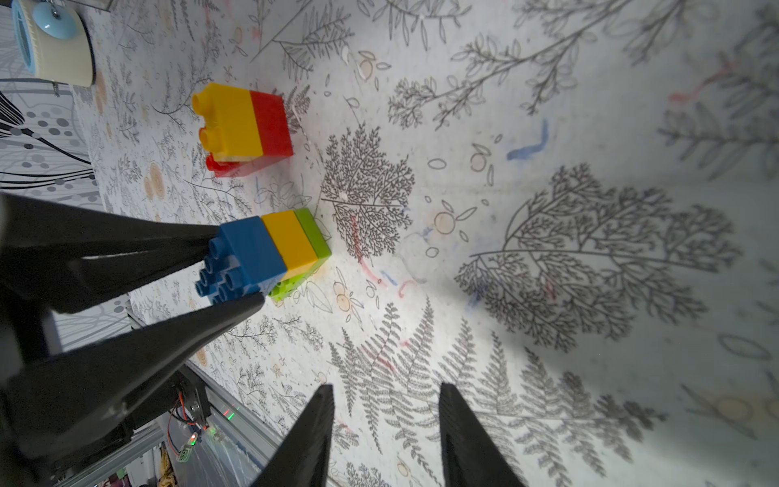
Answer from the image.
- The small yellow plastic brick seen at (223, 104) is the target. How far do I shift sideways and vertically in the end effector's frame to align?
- left: 8.0 centimetres, up: 8.5 centimetres
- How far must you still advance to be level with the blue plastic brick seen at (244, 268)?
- approximately 4.3 centimetres
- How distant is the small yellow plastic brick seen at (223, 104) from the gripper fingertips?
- approximately 14.3 centimetres
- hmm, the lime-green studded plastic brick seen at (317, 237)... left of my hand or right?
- left
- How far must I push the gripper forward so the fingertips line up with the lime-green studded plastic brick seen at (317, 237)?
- approximately 7.9 centimetres
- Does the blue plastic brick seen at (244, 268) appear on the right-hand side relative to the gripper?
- no
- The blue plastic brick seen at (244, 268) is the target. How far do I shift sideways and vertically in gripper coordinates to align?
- left: 6.5 centimetres, up: 2.3 centimetres
